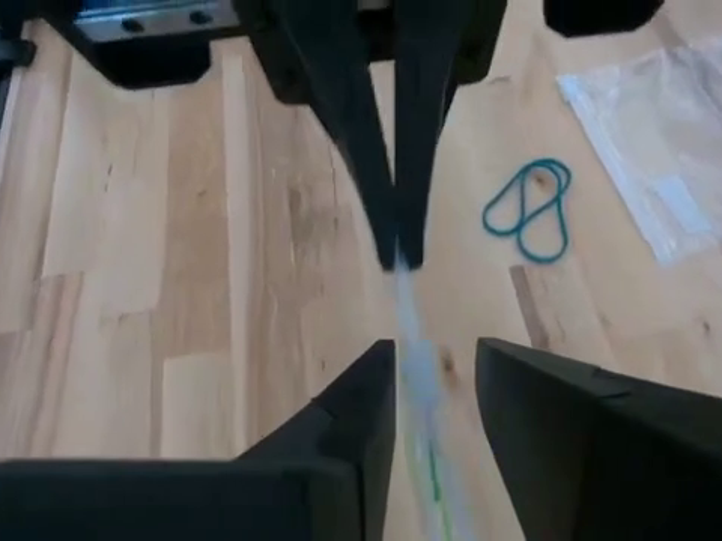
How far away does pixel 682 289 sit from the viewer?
11.12 inches

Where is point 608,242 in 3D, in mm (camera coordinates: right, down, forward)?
(158, -18, 301)

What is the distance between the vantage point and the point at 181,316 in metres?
0.32

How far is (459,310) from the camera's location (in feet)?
0.97

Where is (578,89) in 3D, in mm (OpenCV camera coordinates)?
(162, -135, 353)

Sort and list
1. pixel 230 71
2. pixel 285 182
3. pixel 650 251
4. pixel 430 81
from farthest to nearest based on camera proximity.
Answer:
pixel 230 71, pixel 285 182, pixel 650 251, pixel 430 81

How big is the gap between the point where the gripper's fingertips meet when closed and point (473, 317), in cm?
19.2

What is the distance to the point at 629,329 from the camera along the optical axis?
277mm

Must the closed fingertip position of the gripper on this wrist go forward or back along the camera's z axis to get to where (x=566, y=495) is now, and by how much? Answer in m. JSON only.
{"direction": "back", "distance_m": 0.051}

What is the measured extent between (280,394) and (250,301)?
0.07 meters

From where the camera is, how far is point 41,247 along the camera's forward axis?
355 mm

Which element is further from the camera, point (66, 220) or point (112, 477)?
point (66, 220)

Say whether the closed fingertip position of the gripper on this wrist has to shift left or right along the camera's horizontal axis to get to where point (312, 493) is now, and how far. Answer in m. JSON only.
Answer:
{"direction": "left", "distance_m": 0.021}

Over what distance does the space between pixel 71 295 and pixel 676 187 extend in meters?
0.41

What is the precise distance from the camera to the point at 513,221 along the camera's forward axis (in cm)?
31.6

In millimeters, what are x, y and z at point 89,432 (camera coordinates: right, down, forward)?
(-160, 96, 295)

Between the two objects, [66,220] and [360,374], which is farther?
[66,220]

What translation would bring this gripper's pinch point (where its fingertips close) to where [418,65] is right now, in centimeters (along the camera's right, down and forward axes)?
(-0.2, -7.0, 1.2)

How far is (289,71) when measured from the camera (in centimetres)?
14.8

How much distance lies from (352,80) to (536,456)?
97mm

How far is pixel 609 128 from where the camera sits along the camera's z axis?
0.34 meters

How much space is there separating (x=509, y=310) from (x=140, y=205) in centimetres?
26.8

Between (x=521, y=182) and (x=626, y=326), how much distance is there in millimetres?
116

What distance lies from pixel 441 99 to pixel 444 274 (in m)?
0.20

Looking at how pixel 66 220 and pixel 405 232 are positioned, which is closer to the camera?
pixel 405 232

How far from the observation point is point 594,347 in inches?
10.86

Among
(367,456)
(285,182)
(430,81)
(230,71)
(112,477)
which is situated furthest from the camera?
(230,71)
